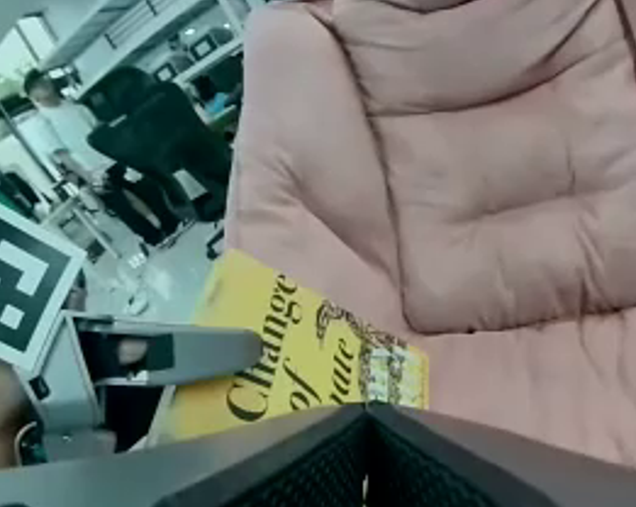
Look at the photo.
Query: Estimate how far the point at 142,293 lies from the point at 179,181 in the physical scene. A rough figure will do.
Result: It's about 1.3 metres.
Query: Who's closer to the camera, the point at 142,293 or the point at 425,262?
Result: It's the point at 425,262.
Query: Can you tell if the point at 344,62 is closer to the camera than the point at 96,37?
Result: Yes.
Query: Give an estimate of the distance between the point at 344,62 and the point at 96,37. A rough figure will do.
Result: My estimate is 3.4 metres.
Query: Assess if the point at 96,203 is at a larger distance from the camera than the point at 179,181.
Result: Yes.
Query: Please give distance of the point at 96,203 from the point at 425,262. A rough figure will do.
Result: About 3.0 metres apart.
